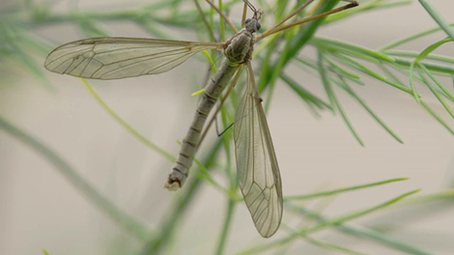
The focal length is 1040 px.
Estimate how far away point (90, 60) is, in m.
0.106
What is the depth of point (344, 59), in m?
0.113
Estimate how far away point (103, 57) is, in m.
0.107
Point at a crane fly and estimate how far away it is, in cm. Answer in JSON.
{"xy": [227, 73], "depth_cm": 11.0}
